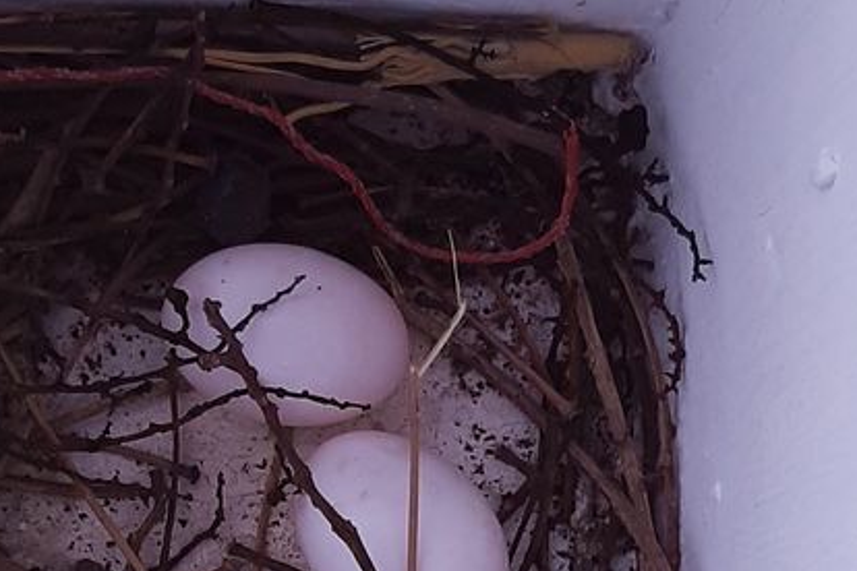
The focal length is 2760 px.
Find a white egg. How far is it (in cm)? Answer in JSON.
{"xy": [292, 332], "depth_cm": 43.9}
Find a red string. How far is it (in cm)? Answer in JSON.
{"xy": [245, 110], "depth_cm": 45.1}
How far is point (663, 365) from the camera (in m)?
0.453
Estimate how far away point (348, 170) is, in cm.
44.7
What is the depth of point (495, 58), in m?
0.451
